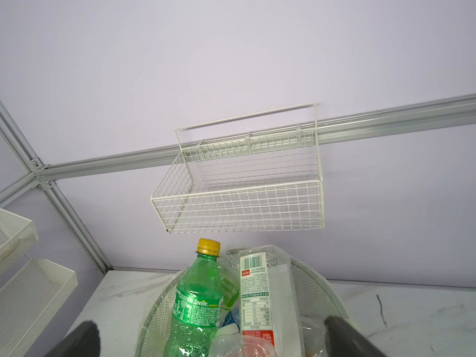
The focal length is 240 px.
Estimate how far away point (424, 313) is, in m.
0.493
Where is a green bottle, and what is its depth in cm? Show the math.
Location: (199, 293)
Endpoints: (172, 309), (217, 318)
Apparent size = √((217 - 172)² + (318 - 309)²) = 46 px
True size ≈ 5.5 cm
Distance = focal length × true size / apparent size = 240 × 5.5 / 46 = 28.7 cm
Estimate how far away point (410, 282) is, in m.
0.561
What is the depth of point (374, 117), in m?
0.381
